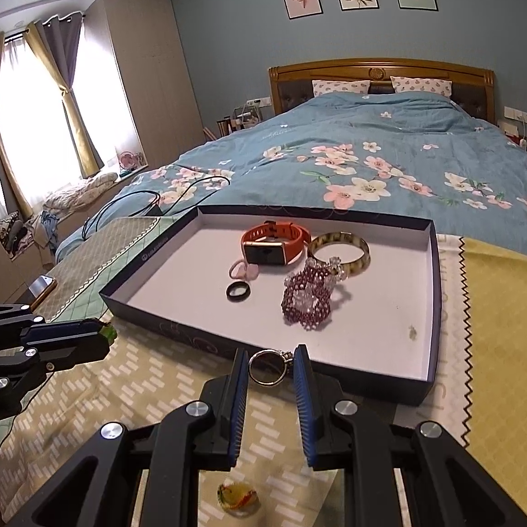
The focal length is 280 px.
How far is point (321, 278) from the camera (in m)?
0.233
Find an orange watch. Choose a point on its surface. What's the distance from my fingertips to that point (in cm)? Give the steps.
Where the fingertips would meet: at (271, 365), depth ~ 12.9 cm
Orange watch: at (258, 253), depth ~ 27.5 cm
Forward = object depth - fingertip depth = 27.5 - 12.9 = 14.6 cm
Right of the fingertips ~ -1.1 cm
Down from the fingertips ~ -7.1 cm
Straight-line distance = sqrt(forward**2 + right**2 + down**2) = sqrt(14.6**2 + (-1.1)**2 + (-7.1)**2) = 16.3 cm
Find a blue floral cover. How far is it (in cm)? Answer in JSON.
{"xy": [400, 153], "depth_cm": 75.1}
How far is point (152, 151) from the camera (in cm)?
220.5
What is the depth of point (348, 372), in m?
0.149
